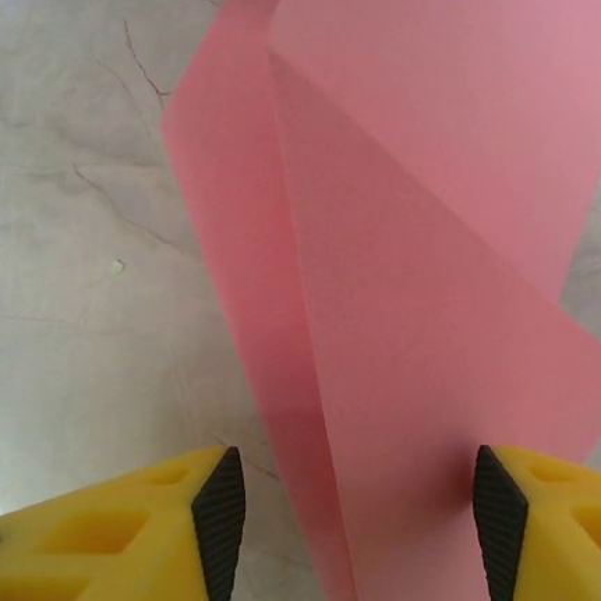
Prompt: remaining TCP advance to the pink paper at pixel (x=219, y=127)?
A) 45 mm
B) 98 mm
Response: A

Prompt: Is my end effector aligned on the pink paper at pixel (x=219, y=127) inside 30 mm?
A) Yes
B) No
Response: B

